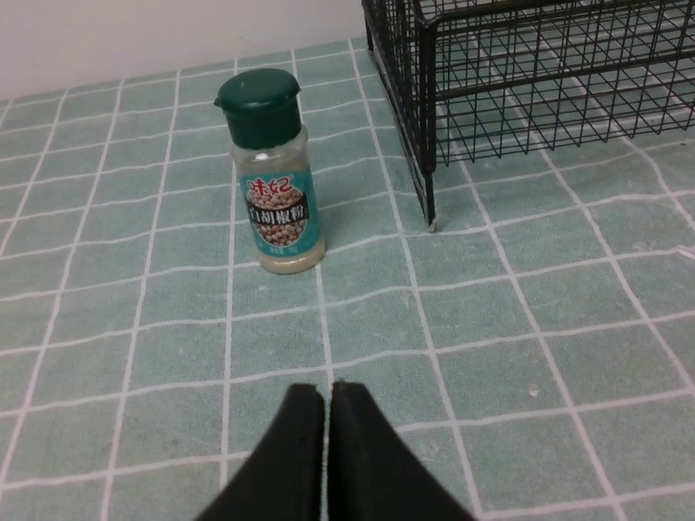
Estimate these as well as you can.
1. How much more depth does the spot at (30, 131) have than the spot at (472, 149)?
Options: 3.1 inches | 2.1 inches
3.1 inches
2. How much more depth does the spot at (152, 173) have than the spot at (210, 461)?
Options: 6.7 inches | 4.0 inches | 2.4 inches
6.7 inches
3. How much more depth does the spot at (621, 258) have than the spot at (437, 474)?
Options: 3.2 inches | 8.6 inches | 5.2 inches
3.2 inches
4. what is distance of the spot at (59, 223) to the camera
Options: 15.7 inches | 7.2 inches
15.7 inches
